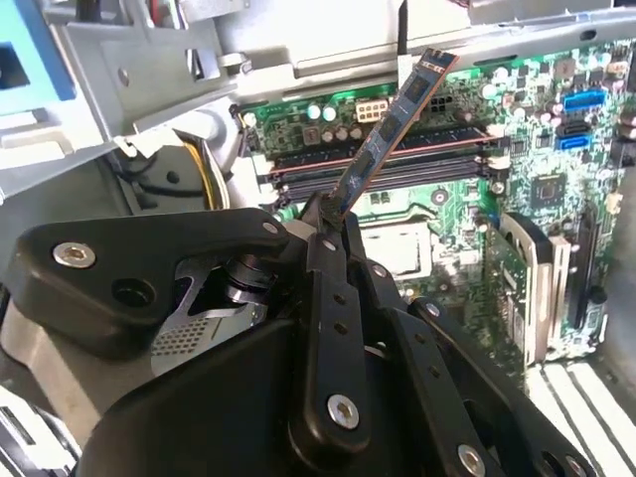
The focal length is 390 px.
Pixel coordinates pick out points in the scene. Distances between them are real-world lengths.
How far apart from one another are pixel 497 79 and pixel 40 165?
24.2 cm

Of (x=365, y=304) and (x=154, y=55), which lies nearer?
(x=365, y=304)

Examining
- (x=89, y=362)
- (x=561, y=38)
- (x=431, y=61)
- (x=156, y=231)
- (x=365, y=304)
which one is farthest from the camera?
(x=561, y=38)

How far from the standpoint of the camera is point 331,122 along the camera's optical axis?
0.826 ft

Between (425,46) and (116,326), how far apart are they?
248 mm

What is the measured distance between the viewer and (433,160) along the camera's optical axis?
256 millimetres

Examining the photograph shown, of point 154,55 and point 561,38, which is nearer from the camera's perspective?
point 154,55

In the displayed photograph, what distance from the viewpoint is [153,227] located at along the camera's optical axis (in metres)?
0.086

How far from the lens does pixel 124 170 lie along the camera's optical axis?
0.290m

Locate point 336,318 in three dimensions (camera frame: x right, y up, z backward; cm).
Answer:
(0.4, -1.7, -8.5)

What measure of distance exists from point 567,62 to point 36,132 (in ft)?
0.874

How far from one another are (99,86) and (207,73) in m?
0.141

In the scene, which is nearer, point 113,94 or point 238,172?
point 113,94

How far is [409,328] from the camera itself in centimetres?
9.4

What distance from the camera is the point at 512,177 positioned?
26.3cm

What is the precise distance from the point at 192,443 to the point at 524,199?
273 millimetres

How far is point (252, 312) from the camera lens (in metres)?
0.114

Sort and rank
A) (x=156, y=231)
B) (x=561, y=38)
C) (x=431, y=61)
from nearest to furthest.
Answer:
(x=156, y=231), (x=431, y=61), (x=561, y=38)

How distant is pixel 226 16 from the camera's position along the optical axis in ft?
0.811

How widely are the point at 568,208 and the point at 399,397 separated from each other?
25.3 centimetres

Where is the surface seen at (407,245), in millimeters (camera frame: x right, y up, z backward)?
(67, -6, -288)

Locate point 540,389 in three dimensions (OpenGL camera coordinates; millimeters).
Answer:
(180, -122, -313)

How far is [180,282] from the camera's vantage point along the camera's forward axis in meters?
0.091
